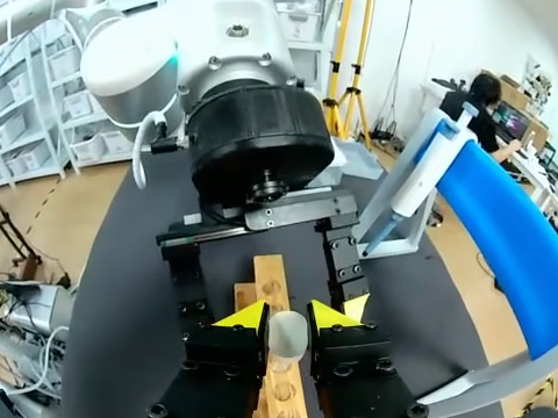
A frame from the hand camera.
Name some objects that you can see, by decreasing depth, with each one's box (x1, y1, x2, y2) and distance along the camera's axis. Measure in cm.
1. white storage bin: [101, 130, 133, 154]; 164.5 cm
2. white storage bin: [71, 134, 106, 163]; 155.9 cm
3. white storage bin: [279, 12, 321, 42]; 128.1 cm

